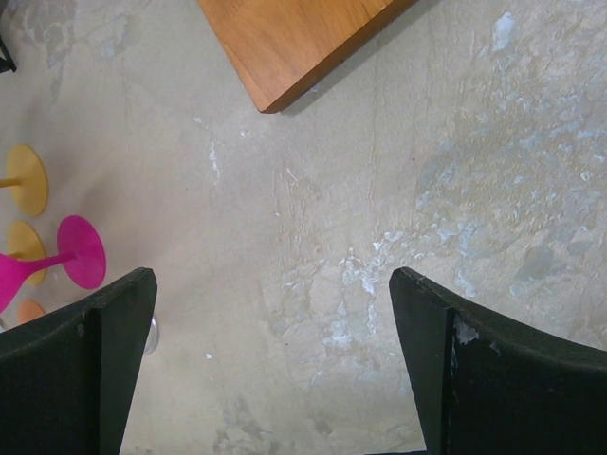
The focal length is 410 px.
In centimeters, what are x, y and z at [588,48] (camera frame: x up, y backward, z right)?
(7.8, -18.7, 12.3)

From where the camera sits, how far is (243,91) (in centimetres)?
26.9

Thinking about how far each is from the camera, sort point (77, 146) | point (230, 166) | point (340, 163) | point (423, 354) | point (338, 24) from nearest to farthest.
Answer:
point (423, 354) → point (338, 24) → point (340, 163) → point (230, 166) → point (77, 146)

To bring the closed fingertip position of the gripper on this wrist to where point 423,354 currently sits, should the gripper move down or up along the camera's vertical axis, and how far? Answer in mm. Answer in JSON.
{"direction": "down", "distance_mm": 19}

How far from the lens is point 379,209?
0.800ft

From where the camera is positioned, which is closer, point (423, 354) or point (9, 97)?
point (423, 354)

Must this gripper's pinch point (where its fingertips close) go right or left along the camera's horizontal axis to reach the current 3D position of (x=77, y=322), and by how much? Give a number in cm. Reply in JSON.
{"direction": "left", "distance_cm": 4.0}

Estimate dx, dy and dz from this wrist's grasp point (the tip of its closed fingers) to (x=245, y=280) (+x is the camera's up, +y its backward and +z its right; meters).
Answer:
(-0.021, -0.152, -0.032)

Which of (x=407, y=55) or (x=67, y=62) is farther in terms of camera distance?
(x=67, y=62)

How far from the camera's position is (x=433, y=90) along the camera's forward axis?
0.22 m

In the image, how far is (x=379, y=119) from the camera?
0.23m

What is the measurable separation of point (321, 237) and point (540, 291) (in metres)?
0.12

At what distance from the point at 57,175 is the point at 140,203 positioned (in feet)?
0.38

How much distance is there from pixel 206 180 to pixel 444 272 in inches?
6.83

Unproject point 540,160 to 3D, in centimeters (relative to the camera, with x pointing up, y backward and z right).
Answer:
(3.2, -20.3, 11.2)

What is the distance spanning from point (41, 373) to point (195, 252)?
0.25 m

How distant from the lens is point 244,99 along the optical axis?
0.27m

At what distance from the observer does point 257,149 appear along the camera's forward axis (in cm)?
27.4

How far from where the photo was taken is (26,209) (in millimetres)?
418

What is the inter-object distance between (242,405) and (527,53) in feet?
0.99

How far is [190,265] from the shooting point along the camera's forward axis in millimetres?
324

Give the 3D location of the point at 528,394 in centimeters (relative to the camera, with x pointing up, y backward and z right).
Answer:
(-2.8, -7.1, 3.8)

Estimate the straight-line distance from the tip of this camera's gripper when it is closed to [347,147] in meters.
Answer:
0.12

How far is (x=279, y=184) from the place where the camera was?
0.891ft

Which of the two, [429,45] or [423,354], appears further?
[429,45]

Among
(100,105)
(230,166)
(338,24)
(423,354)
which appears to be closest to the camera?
(423,354)

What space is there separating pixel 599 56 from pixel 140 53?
282mm
